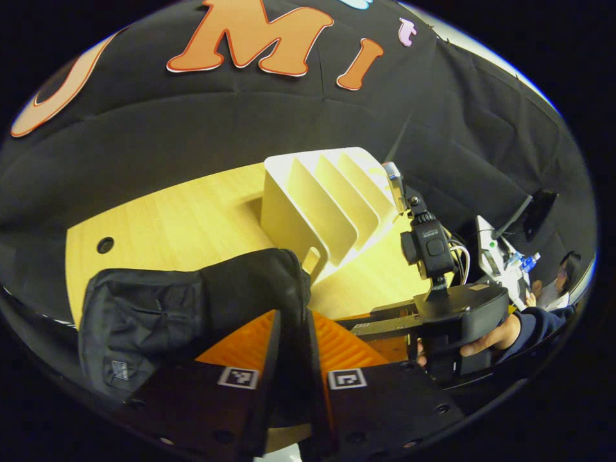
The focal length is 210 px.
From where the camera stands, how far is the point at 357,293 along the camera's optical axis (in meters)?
0.430

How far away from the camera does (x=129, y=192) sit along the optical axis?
393 mm

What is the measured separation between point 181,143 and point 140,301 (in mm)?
415

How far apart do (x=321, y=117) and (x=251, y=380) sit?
0.757 meters

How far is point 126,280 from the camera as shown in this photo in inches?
9.28

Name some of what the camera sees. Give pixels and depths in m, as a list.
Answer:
- white bookshelf (321, 212): 0.413 m

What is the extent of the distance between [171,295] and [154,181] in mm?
374

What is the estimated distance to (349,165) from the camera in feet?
1.673

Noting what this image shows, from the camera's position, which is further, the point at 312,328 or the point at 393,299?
the point at 393,299

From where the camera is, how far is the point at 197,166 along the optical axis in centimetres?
49.8

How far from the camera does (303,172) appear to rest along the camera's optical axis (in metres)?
0.411

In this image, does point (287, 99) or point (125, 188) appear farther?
point (287, 99)

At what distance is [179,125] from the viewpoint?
13.53 inches

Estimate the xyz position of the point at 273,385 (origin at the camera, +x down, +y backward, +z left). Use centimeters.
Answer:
(7.1, -6.0, 1.2)

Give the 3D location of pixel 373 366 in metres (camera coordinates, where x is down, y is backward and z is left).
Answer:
(0.065, -0.066, -0.030)

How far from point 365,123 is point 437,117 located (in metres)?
0.416

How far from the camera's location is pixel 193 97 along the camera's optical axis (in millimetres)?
300

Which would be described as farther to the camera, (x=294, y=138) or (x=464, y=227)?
(x=464, y=227)
